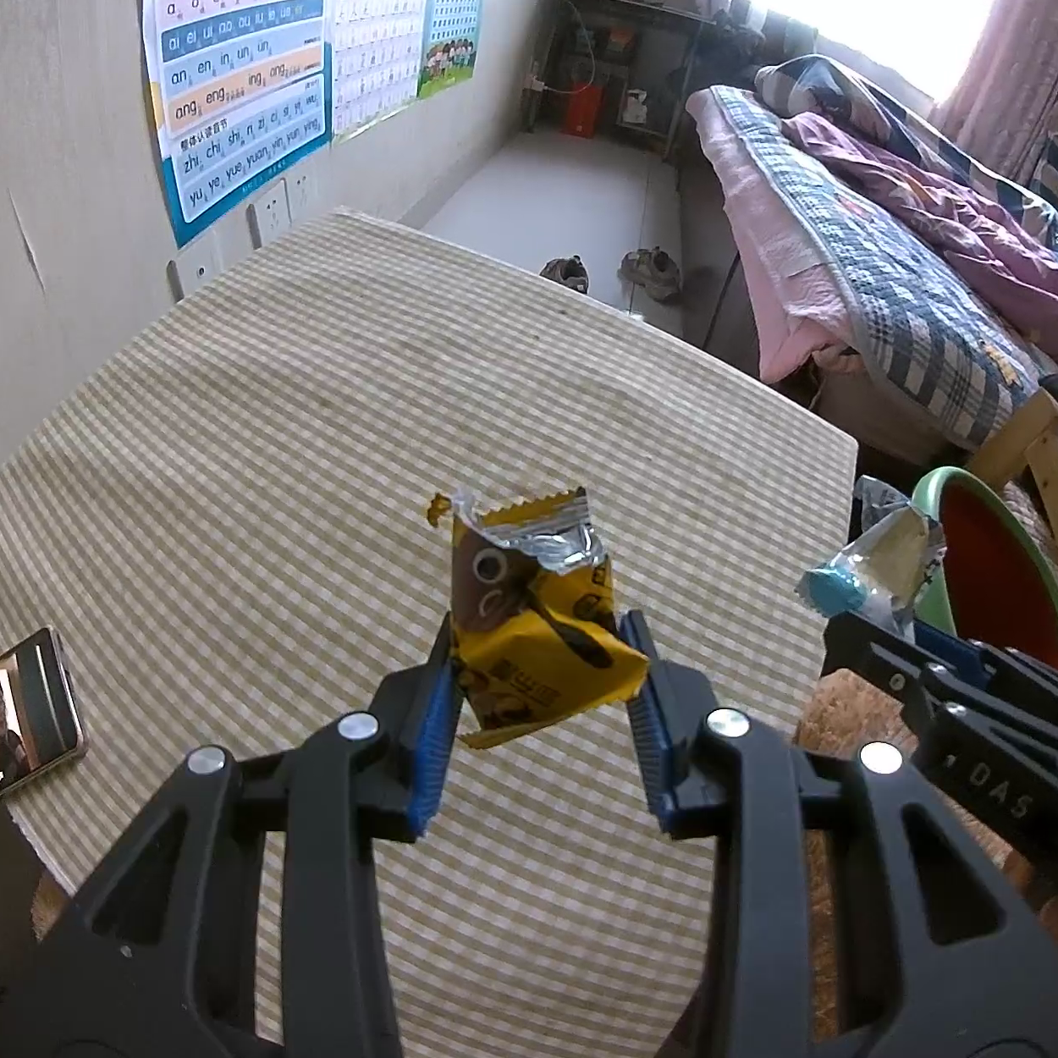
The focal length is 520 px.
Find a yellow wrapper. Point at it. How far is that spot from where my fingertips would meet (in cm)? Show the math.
Where the fingertips would meet: pixel (547, 631), depth ≈ 13.1 cm
Yellow wrapper: pixel (539, 658), depth ≈ 10.1 cm
Forward = object depth − fingertip depth = 10.1 − 13.1 = -3.0 cm
Right of the fingertips ≈ -0.2 cm
Down from the fingertips ≈ -0.2 cm
Distance = √(forward² + right² + down²) = √((-3.0)² + (-0.2)² + (-0.2)²) = 3.0 cm
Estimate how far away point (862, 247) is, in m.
0.512
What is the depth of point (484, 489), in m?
0.287
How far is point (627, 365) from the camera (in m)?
0.365
